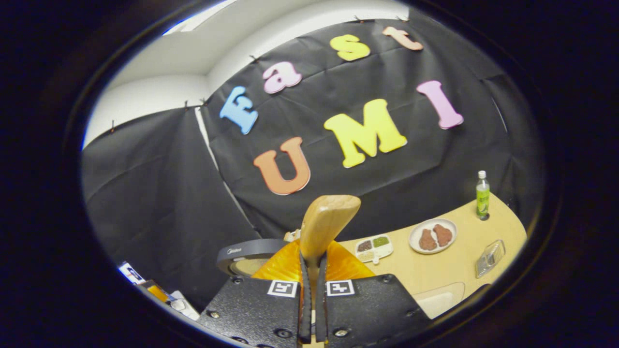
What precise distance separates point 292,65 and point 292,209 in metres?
0.967

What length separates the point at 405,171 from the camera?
654 mm

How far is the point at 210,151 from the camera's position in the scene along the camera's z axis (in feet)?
2.848

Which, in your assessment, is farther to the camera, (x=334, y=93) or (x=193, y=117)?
(x=193, y=117)

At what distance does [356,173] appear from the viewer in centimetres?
74.5

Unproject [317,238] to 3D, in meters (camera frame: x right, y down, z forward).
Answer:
(0.005, 0.045, 0.094)

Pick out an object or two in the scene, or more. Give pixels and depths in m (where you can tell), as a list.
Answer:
- handle (325,224): 0.090 m
- small divided dish (373,247): 0.568 m
- plate (432,236): 0.425 m
- green bottle (482,194)

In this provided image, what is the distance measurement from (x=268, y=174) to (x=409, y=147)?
76.4cm

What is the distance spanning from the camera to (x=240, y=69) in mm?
736

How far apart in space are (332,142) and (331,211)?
2.313 feet

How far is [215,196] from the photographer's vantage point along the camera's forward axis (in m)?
0.839

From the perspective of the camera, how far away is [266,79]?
72.8 centimetres

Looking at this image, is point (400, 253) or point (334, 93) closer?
point (400, 253)

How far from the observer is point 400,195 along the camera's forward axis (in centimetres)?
68.7

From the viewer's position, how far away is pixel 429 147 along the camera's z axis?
57.5cm

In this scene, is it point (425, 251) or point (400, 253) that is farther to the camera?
point (400, 253)

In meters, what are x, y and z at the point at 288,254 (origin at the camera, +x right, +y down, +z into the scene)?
(-0.017, 0.069, 0.106)
